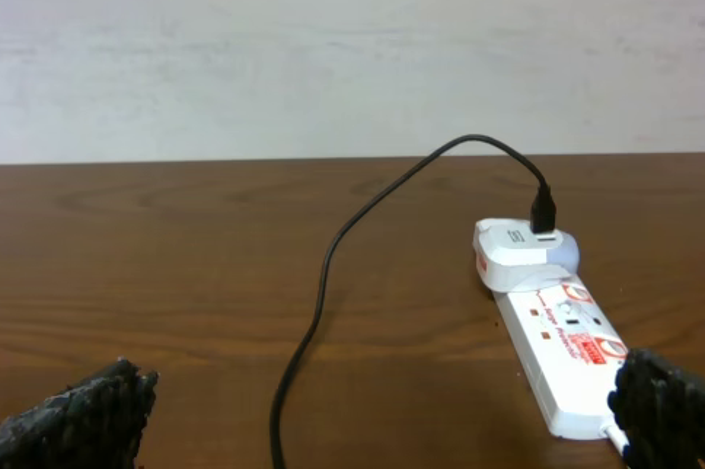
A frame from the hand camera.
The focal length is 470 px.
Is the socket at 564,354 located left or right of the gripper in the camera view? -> right
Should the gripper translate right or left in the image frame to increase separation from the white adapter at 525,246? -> left
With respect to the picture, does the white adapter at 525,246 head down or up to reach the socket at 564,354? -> down
